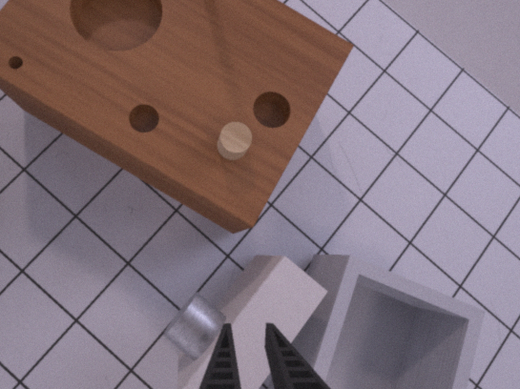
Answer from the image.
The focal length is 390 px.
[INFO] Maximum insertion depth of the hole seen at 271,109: 0.5 inches
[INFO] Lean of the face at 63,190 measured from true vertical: 90 degrees
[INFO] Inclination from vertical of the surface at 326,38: 90 degrees
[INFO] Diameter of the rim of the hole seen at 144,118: 0.5 inches
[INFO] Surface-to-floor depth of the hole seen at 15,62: 0.3 inches
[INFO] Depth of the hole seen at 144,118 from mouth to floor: 0.4 inches
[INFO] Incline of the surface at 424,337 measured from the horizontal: 90 degrees
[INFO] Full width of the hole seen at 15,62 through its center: 0.2 inches
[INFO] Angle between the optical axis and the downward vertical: 14 degrees
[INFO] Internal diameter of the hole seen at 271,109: 0.7 inches
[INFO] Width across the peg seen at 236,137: 0.5 inches
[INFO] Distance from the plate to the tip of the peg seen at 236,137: 0.5 inches
